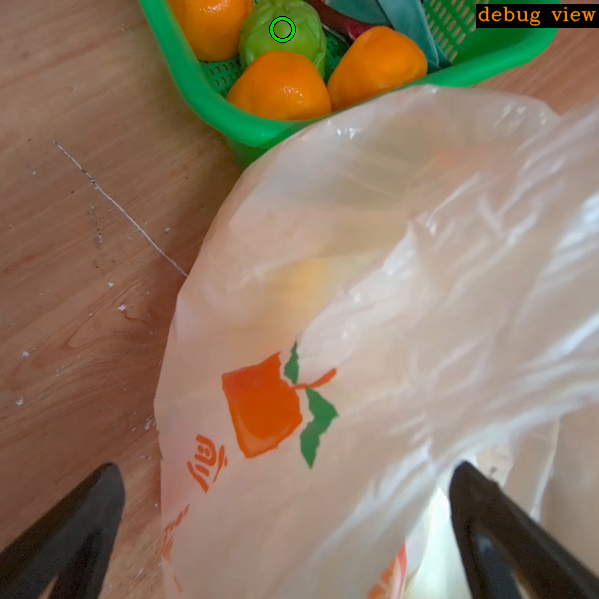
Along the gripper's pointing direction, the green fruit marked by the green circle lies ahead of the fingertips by 22.1 centimeters.
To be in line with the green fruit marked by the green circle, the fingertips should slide 0.2 centimeters right.
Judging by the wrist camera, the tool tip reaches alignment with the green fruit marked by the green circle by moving up.
